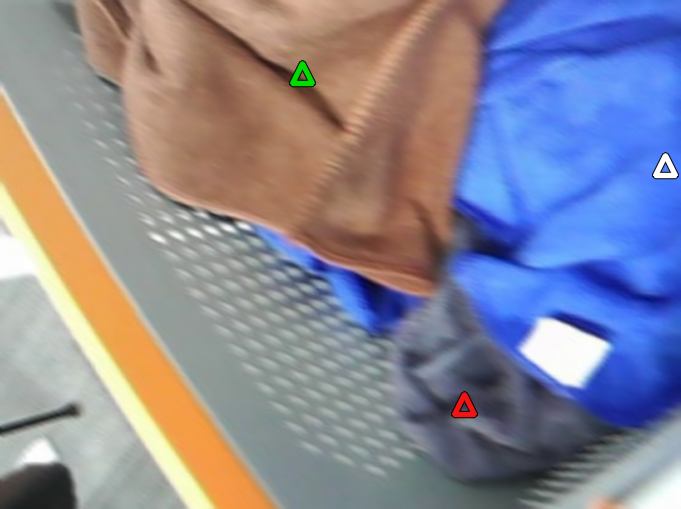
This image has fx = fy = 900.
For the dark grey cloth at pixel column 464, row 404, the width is 6 centimeters.
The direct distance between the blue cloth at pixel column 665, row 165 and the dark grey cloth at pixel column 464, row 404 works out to 14 centimeters.
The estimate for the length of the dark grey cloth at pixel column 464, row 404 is 10 centimeters.
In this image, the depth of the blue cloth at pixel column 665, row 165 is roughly 32 centimeters.
